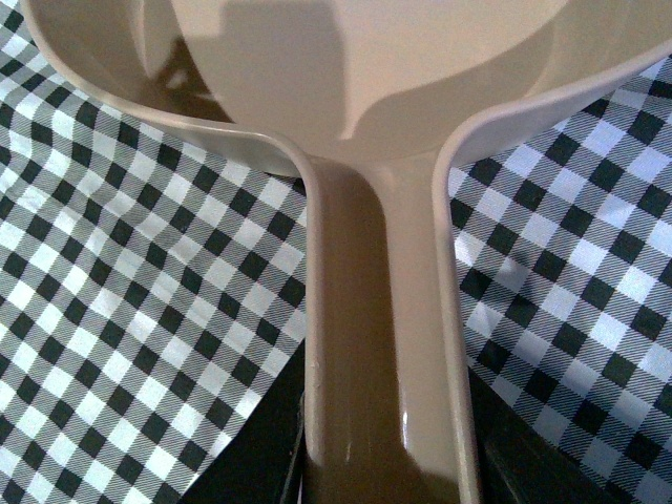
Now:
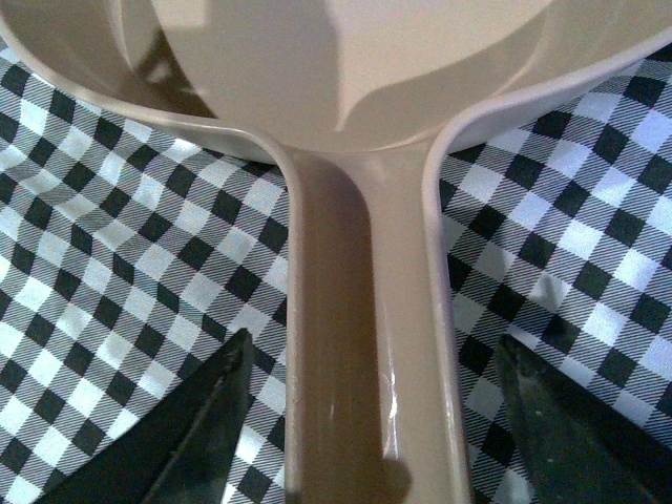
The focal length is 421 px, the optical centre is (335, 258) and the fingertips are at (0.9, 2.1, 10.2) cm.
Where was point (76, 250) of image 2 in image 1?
[112, 241]
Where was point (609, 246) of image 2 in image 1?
[613, 263]
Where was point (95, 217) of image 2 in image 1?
[136, 212]
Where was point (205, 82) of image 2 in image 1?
[222, 88]
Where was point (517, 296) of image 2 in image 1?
[531, 306]
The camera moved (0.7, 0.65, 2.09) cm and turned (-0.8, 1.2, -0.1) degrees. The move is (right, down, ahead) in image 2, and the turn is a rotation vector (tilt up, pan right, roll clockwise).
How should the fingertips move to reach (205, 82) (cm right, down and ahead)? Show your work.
In image 1: (222, 88)
Lens distortion: small
With the camera's turn undone = (222, 88) rotated by (0.8, -1.2, 0.1) degrees = (212, 80)
Shift in x = 212 - 205 = 7 px, too small to triangulate
Estimated depth ≈ 16.0 cm
Right of the camera = (x - centre x) · depth / focal length = (205 - 335) · 16.0 / 421 = -4.9 cm
Down from the camera = (y - centre y) · depth / focal length = (82 - 258) · 16.0 / 421 = -6.7 cm
Offset = (right, down, depth) - fingertips = (-4.9, -6.7, 16.0) - (0.9, 2.1, 10.2) = (-5.8, -8.8, 5.8) cm
Would closing now pinch that exact spot? no
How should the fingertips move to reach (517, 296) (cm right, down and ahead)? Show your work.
In image 1: (531, 306)
Lens distortion: small
With the camera's turn undone = (531, 306) rotated by (0.8, -1.2, 0.1) degrees = (520, 300)
Shift in y = 300 - 296 = 4 px, too small to triangulate
Estimated depth ≈ 13.8 cm
Right of the camera = (x - centre x) · depth / focal length = (517 - 335) · 13.8 / 421 = 6.0 cm
Down from the camera = (y - centre y) · depth / focal length = (296 - 258) · 13.8 / 421 = 1.2 cm
Offset = (right, down, depth) - fingertips = (6.0, 1.2, 13.8) - (0.9, 2.1, 10.2) = (5.1, -0.9, 3.6) cm
Would closing now pinch that exact spot? no
